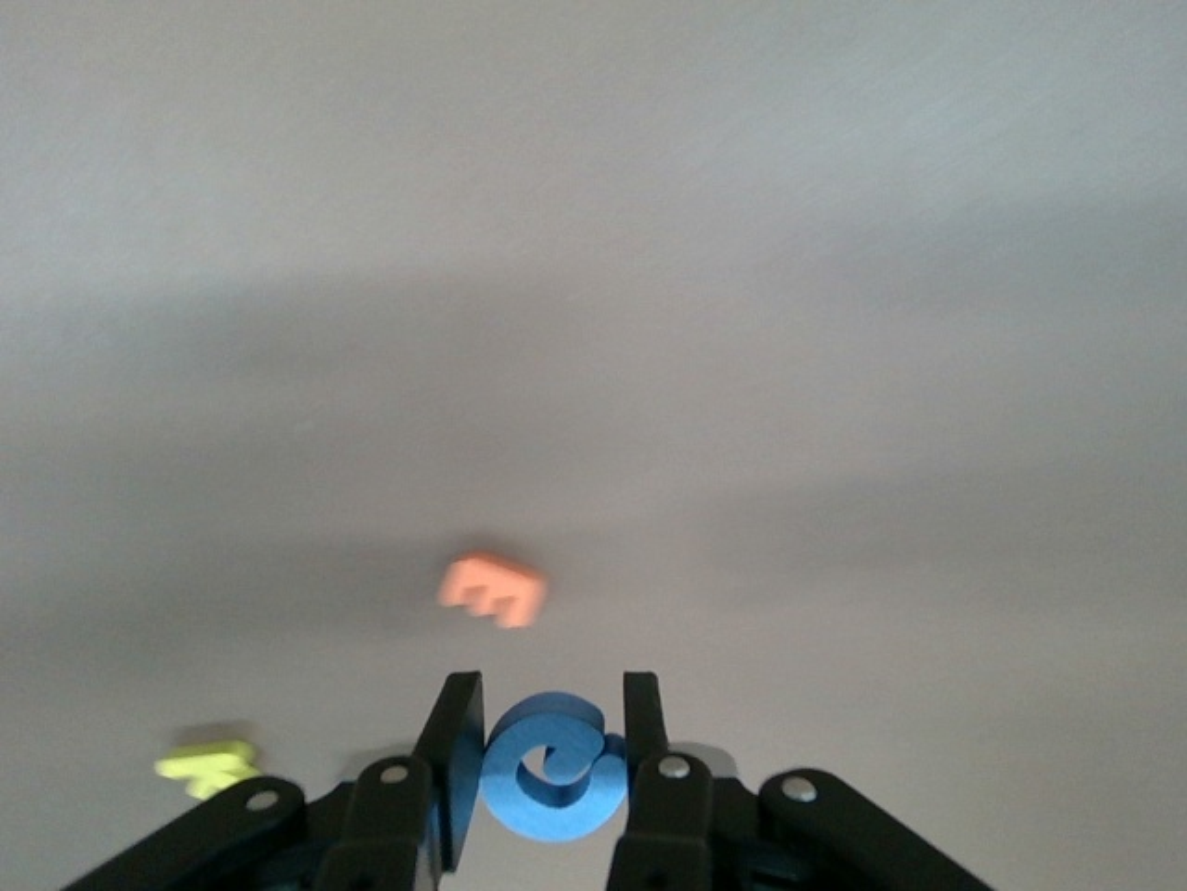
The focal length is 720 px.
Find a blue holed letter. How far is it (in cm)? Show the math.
Pixel: (566, 806)
Endpoints: (502, 718), (606, 822)
Span in pixels = sqrt((606 - 502)^2 + (822 - 718)^2) = 147 px
Real span: about 3.1 cm
Distance from the camera = focal length * real span / span in pixels = 720 * 3.1 / 147 = 15.2 cm
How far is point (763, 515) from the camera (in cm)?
26.3
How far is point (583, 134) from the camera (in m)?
0.226
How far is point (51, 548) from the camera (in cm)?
26.5
